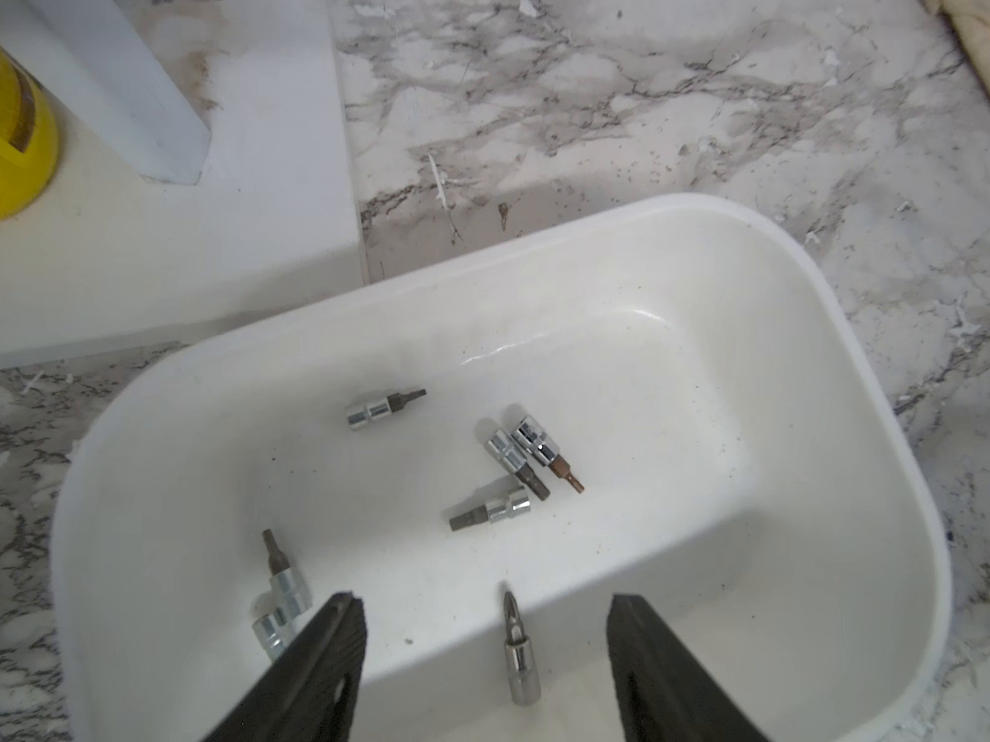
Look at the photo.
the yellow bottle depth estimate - 15 centimeters
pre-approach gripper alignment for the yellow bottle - 18 centimeters to the left; 9 centimeters up
